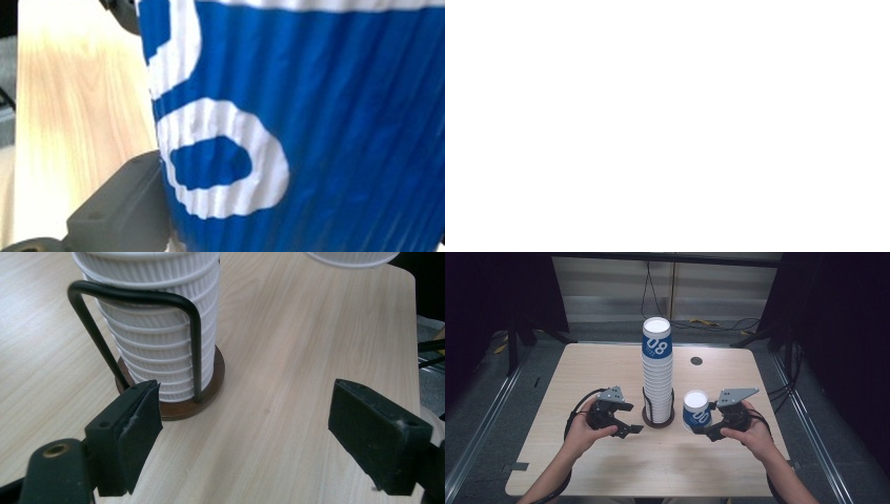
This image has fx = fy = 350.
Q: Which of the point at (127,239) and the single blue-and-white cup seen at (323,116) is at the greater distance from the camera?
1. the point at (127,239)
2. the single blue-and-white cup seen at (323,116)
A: 1. the point at (127,239)
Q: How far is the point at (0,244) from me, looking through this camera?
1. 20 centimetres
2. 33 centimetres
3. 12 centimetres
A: 2. 33 centimetres
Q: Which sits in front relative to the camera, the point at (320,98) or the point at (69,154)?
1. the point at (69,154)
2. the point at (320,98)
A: 2. the point at (320,98)
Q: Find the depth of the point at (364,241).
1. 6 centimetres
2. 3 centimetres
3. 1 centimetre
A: 1. 6 centimetres
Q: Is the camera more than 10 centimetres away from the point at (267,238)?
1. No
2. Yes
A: 1. No
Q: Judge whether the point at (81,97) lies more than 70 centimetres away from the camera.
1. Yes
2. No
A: 2. No
